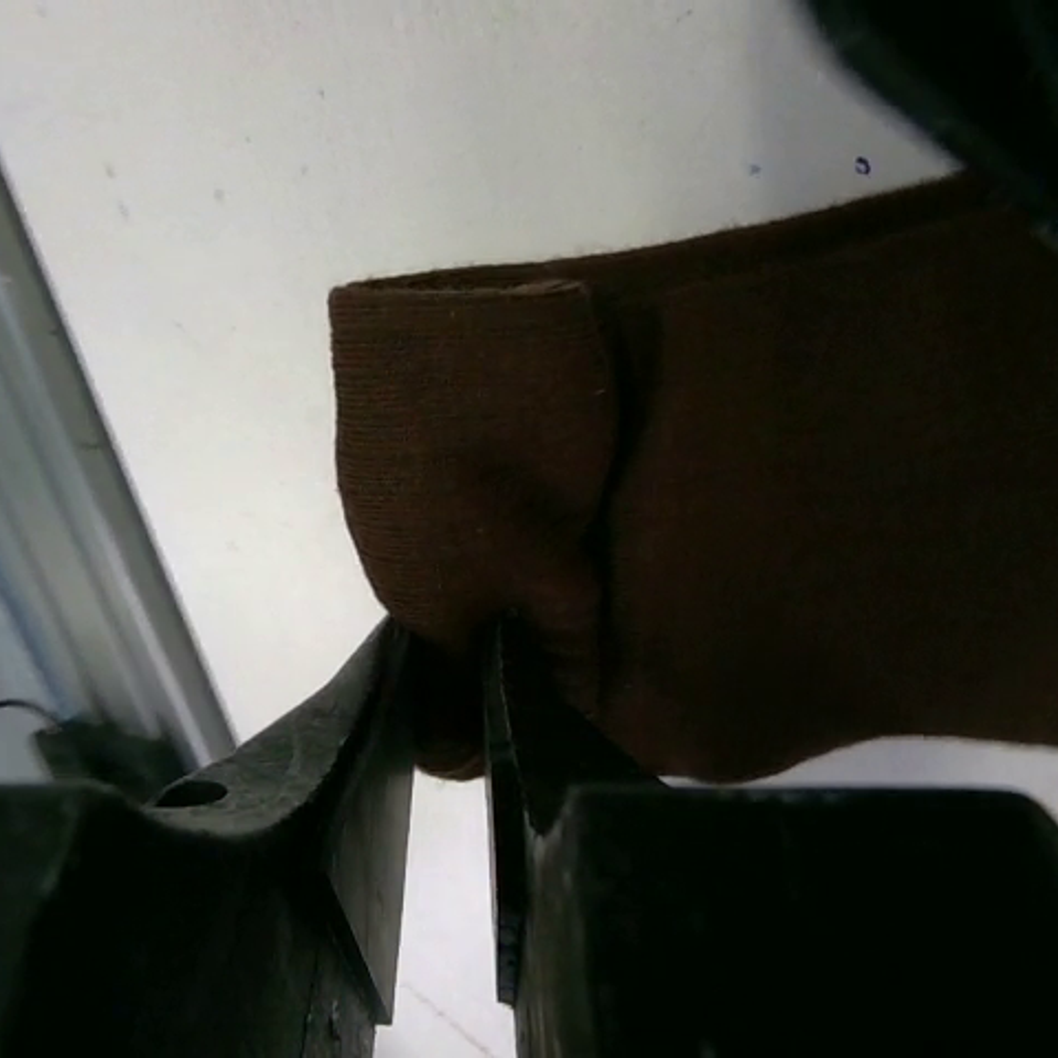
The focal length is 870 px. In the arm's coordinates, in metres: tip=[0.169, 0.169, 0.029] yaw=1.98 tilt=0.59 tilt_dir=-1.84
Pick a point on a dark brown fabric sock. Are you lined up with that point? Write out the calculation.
Dark brown fabric sock: at (810, 483)
Going straight down, the gripper lands at: (511, 568)
Gap right in the picture ≈ 0.051 m
Gap up in the picture ≈ 0.035 m
Picture right, in the arm's axes = (cos(yaw), sin(yaw)) = (cos(1.98), sin(1.98)) = (-0.398, 0.917)
Picture up, in the arm's axes = (-sin(yaw), cos(yaw)) = (-0.917, -0.398)
Move = gap right × picture right + gap up × picture up = 0.051 × (-0.398, 0.917) + 0.035 × (-0.917, -0.398) = (-0.052, 0.033) m
New position = tip + move = (0.169, 0.169) + (-0.052, 0.033) = (0.117, 0.202) m
Distance to move = √((-0.052)² + 0.033²) = 0.062 m
Lined up (within 0.02 m)? 0.062 ≥ 0.02, so no
